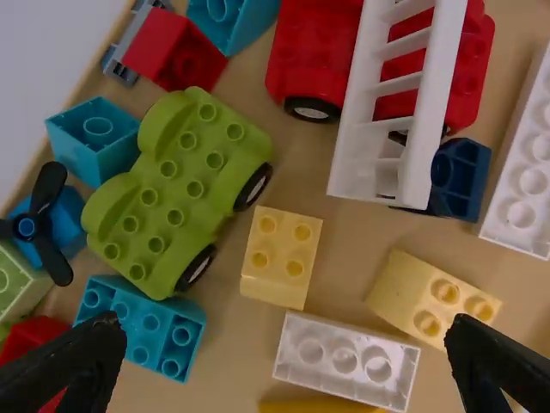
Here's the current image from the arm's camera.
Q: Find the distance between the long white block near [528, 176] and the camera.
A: 0.153 meters
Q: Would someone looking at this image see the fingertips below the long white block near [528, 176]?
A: Yes
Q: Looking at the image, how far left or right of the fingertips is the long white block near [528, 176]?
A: Right 0.113 meters
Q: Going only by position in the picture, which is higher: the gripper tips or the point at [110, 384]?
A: The gripper tips
